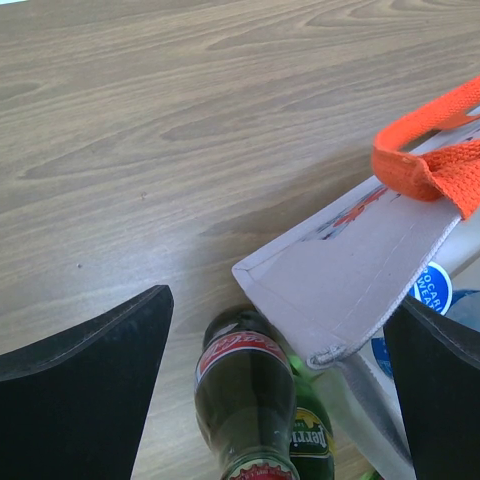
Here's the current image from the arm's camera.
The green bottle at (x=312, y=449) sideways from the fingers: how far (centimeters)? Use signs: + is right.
+1.9
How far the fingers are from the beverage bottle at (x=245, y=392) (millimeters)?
63
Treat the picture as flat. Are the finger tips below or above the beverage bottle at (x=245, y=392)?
above
